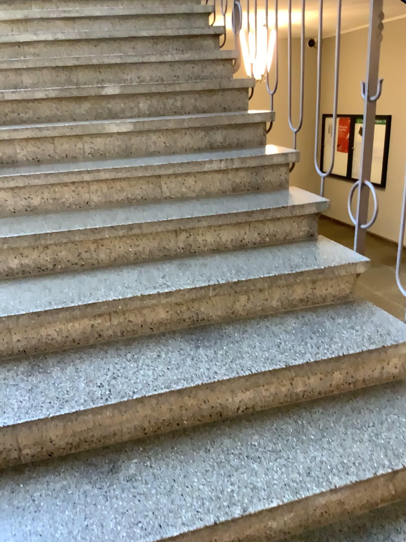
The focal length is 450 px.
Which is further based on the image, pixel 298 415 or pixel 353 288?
pixel 353 288

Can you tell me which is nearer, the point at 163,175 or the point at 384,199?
the point at 384,199

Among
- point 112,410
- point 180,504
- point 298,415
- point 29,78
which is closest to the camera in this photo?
point 180,504

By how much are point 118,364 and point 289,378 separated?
0.52 metres

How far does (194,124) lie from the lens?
225cm

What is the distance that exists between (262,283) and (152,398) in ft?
1.87

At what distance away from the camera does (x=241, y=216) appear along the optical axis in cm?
179

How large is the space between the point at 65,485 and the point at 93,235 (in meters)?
0.86

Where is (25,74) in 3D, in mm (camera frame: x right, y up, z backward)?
(-981, 1058, -2516)

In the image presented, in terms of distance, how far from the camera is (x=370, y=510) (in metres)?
1.23

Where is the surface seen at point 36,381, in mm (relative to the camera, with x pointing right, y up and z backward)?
(-485, -338, -1323)

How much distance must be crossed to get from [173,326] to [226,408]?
0.34 metres

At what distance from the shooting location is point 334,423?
1.33 m

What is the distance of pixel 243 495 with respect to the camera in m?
1.10

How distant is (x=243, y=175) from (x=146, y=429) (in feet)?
3.94

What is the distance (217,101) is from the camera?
247 centimetres

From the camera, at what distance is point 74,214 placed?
1878 millimetres

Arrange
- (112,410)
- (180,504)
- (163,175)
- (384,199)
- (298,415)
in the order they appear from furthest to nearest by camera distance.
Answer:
(163,175)
(384,199)
(298,415)
(112,410)
(180,504)

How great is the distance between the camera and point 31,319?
1421mm

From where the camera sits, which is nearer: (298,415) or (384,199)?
(298,415)

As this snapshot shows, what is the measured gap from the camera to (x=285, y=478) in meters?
1.15

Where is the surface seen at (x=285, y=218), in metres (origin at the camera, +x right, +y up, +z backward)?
(0.34, 0.19, -1.84)

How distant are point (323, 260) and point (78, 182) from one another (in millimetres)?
1047
